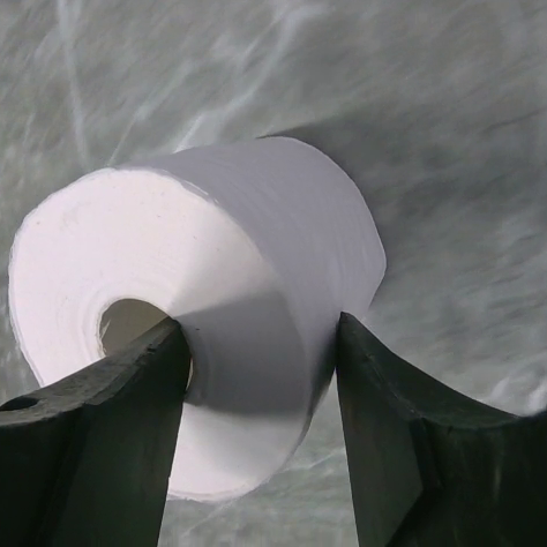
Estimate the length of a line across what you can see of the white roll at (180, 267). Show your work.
Real size ≈ 9.1 cm
Edge pixels: (77, 180), (325, 390)
Size in the image = √((325 − 77)² + (390 − 180)²) = 325 px
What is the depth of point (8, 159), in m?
0.271
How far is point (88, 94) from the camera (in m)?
0.236
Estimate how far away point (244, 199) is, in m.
0.122
